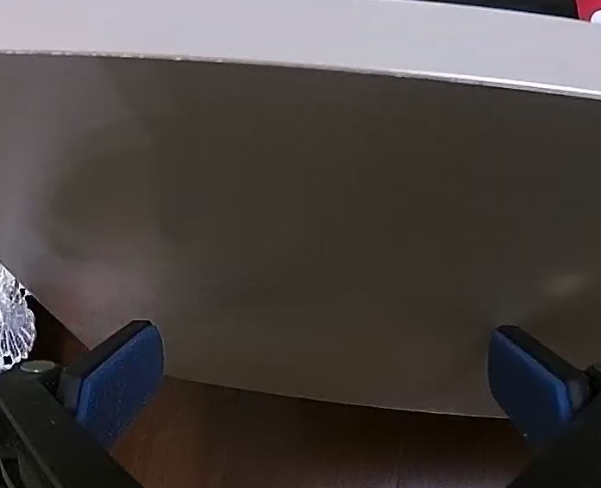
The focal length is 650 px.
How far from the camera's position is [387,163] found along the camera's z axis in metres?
0.096

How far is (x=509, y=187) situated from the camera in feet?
0.313

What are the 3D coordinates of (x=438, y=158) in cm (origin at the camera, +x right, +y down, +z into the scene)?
(2.0, -1.3, 9.2)

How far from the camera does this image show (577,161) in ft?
0.288

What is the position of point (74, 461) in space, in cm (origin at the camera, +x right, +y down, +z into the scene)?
(-2.9, 2.8, 7.5)

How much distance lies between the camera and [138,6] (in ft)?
0.292

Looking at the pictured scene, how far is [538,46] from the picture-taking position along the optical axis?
0.079m

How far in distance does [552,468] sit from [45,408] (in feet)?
0.230

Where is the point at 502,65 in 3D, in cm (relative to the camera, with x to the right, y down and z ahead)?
(2.6, -2.3, 7.8)

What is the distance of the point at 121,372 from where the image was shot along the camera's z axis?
117 millimetres

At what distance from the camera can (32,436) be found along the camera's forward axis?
80 mm

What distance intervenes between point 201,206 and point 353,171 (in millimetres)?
32

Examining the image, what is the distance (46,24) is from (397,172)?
60 mm

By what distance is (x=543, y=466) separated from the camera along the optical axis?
0.071 metres

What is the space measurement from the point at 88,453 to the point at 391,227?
2.49 inches

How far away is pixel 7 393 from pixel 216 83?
58mm

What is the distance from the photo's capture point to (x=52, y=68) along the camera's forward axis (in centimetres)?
9.0
